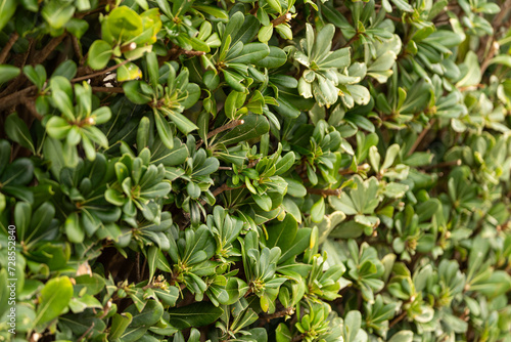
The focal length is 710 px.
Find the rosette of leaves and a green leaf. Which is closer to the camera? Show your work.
Rosette of leaves: pixel (165, 97), depth ~ 76.4 cm
Green leaf: pixel (194, 315), depth ~ 85.4 cm
Depths: 76.4 < 85.4
Answer: rosette of leaves
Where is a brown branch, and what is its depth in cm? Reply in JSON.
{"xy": [100, 72], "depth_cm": 74.6}
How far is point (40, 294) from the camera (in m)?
0.70
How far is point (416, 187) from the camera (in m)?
1.14
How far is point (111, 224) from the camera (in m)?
0.73
